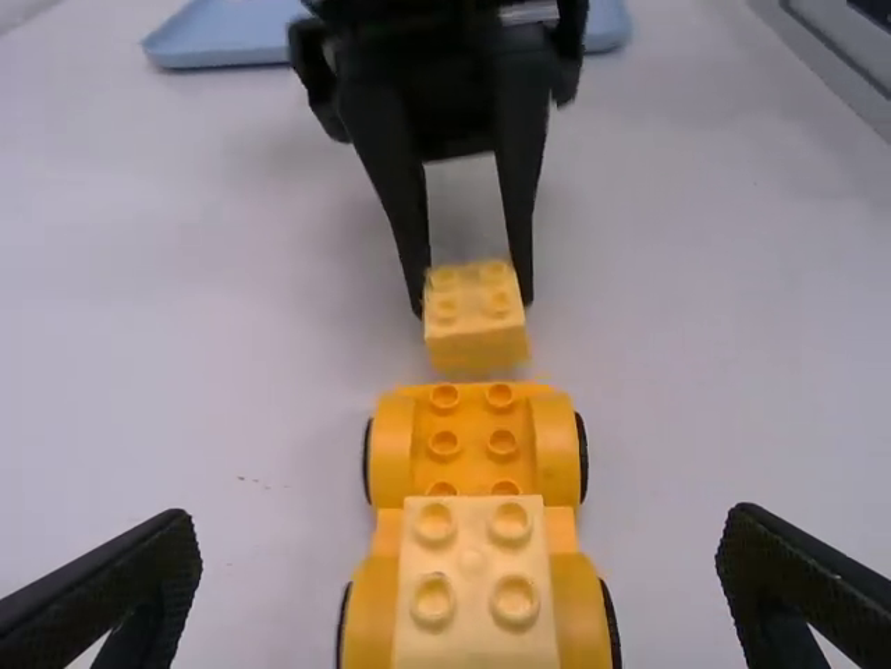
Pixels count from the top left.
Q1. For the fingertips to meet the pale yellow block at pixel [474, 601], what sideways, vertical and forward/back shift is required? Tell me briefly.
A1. Estimate: 0.3 centimetres right, 2.1 centimetres down and 0.3 centimetres forward.

